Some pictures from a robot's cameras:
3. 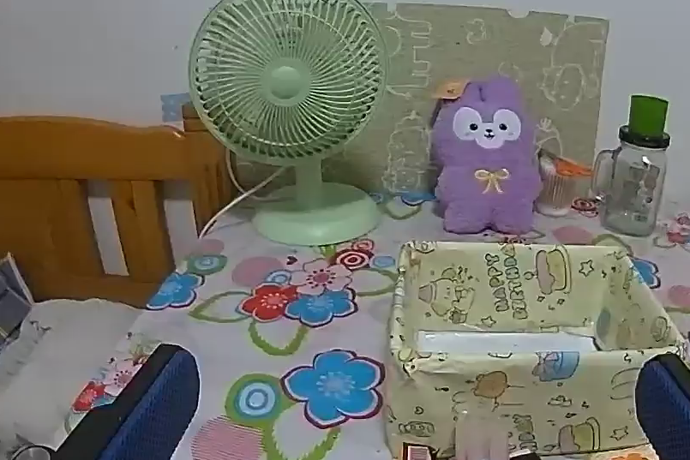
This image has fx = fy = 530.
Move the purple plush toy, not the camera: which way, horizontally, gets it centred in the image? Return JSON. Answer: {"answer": "left"}
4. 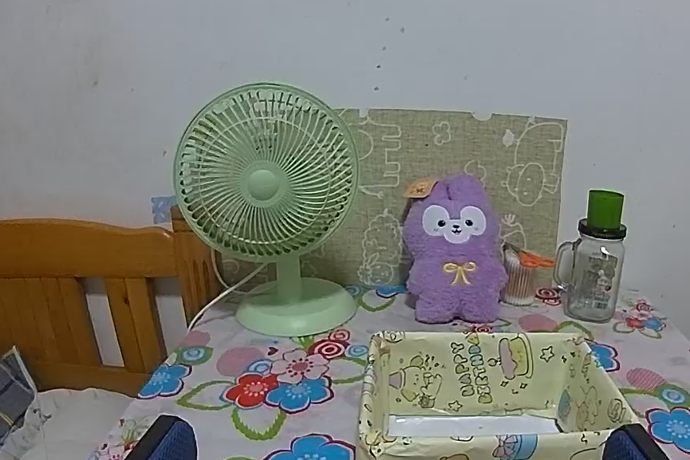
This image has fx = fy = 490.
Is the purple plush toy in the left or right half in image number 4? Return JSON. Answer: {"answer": "right"}
